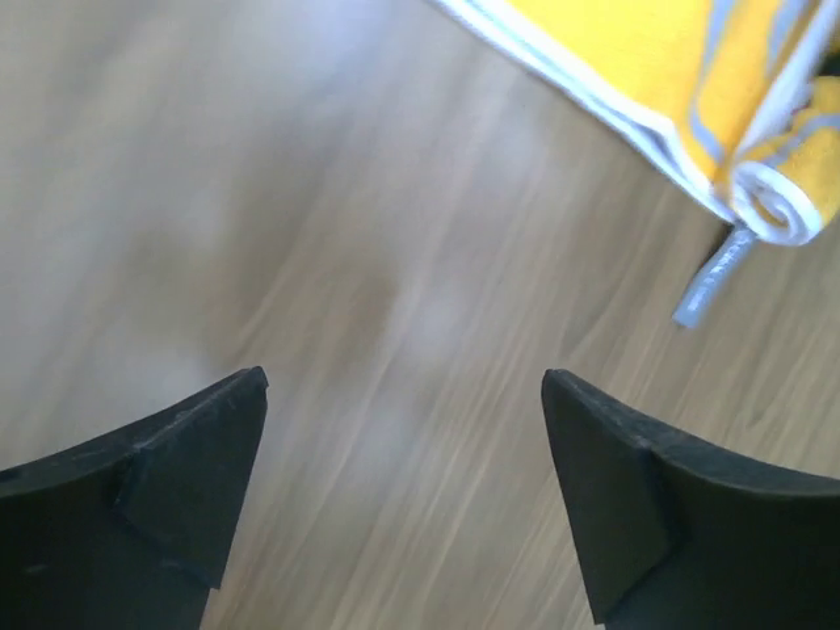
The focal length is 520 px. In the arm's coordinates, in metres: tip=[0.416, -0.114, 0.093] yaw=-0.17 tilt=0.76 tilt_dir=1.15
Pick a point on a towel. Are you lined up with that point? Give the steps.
Towel: pixel (706, 84)
Going straight down, the gripper lands at: (369, 331)
Gap right in the image ≈ 0.155 m
Gap up in the image ≈ 0.109 m
Image right, in the arm's axes = (cos(yaw), sin(yaw)) = (cos(-0.17), sin(-0.17)) = (0.986, -0.169)
Image up, in the arm's axes = (-sin(yaw), cos(yaw)) = (0.169, 0.986)
Move = gap right × image right + gap up × image up = 0.155 × (0.986, -0.169) + 0.109 × (0.169, 0.986) = (0.171, 0.081) m
New position = tip + move = (0.416, -0.114) + (0.171, 0.081) = (0.587, -0.033) m
Distance to move = √(0.171² + 0.081²) = 0.189 m
Lined up (within 0.02 m)? 0.189 ≥ 0.02, so no
